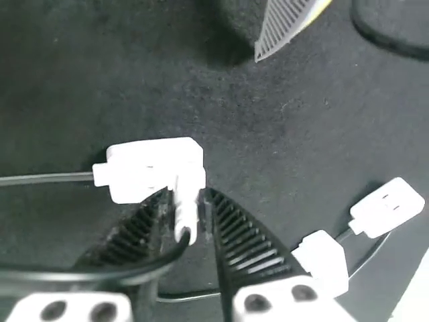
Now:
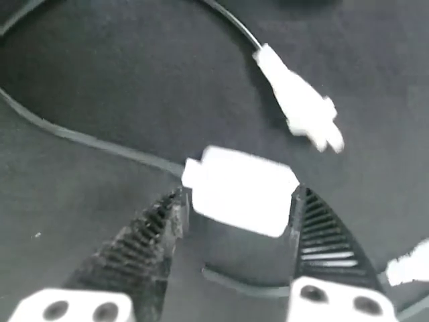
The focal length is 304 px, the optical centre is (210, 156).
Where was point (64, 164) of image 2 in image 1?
out of view
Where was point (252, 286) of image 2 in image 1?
[161, 300]
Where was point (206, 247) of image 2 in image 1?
hidden
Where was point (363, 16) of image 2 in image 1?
[267, 74]
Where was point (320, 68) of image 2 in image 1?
[235, 107]
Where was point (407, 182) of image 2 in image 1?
[287, 203]
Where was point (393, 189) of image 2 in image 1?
[278, 208]
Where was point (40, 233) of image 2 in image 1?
out of view
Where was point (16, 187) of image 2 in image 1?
out of view
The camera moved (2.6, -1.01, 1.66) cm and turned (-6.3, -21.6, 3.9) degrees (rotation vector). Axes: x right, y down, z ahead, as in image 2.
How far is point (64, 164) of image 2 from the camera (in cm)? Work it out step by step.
Same point in image 1: out of view, so can't triangulate
Depth ≈ 15.5 cm
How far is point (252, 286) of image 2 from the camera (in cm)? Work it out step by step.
Same point in image 1: (161, 300)
Lens distortion: small
With the camera's turn undone = (161, 300) rotated by (6.3, 21.6, -3.9) degrees = (285, 262)
Disparity in x = 285 − 252 = 33 px
Pixels from centre = 285 − 210 = 75 px
Depth = (focal length × move right − pixels from centre × move ahead) ÷ disparity = (304 × 2.6 − 75 × 1.66) ÷ 33 = (790.4 − 124.5) ÷ 33 = 665.9 ÷ 33 = 20.2 cm
